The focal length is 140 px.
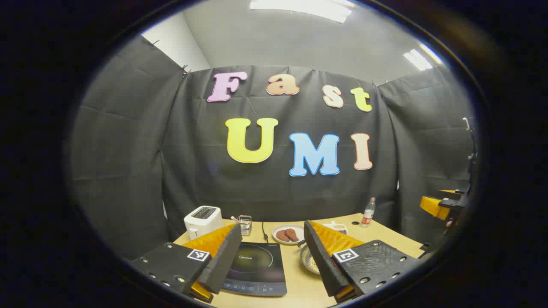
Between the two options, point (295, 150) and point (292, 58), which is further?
point (292, 58)

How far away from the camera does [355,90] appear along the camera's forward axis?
3.139 ft

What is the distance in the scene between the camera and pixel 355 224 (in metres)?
0.70

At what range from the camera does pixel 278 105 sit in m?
0.91

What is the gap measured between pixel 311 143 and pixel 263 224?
700mm

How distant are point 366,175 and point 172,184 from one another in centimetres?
151.6

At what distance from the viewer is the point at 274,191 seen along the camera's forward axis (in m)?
0.89

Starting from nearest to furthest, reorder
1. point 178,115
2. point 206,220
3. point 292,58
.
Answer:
point 206,220
point 178,115
point 292,58

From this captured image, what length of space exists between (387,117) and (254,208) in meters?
1.50

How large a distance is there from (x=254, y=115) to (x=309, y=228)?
0.88 m

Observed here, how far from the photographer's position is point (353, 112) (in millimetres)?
943

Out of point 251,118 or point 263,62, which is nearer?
point 251,118

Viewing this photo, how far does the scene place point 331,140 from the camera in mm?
923

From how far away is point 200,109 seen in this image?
0.85 metres

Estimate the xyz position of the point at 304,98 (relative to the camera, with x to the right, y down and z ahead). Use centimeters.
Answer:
(22.9, -50.0, 92.1)

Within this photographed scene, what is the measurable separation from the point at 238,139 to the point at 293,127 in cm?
38.1

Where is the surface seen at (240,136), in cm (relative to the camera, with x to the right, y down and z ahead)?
(-21.8, -15.1, 87.1)

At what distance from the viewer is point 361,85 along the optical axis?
3.163 feet

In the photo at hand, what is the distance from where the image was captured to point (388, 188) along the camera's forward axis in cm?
91.0

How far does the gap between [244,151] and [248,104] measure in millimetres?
385

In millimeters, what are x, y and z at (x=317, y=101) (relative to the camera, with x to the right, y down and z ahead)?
(335, -483, 928)

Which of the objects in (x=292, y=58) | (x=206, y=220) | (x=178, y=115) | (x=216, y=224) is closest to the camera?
(x=206, y=220)
